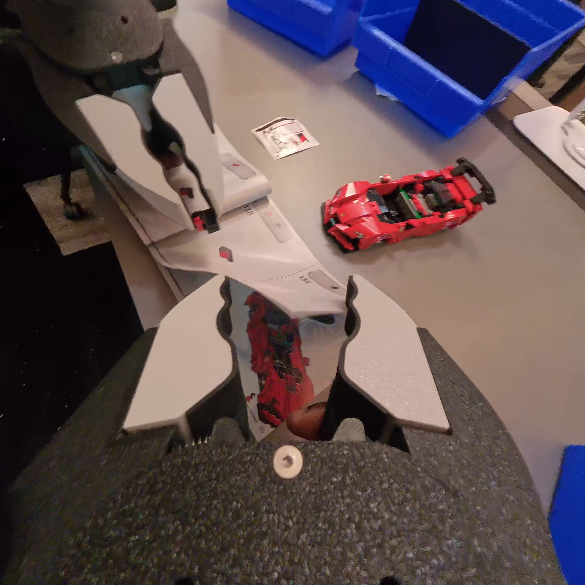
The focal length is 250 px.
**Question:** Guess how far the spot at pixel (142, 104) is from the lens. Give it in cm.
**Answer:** 17.7cm.

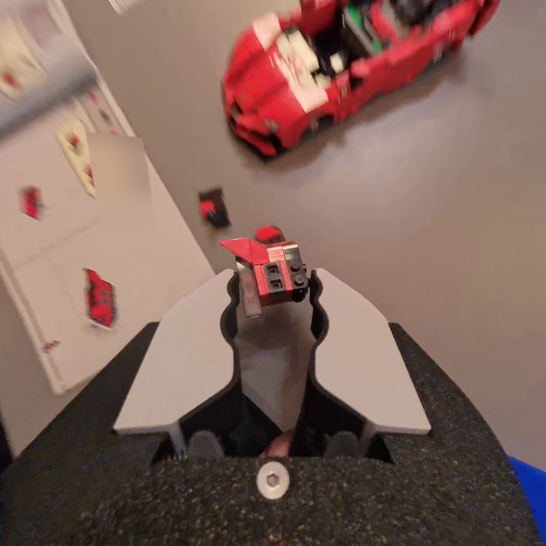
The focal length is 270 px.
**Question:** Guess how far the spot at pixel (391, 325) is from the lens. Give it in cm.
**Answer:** 9.1cm.

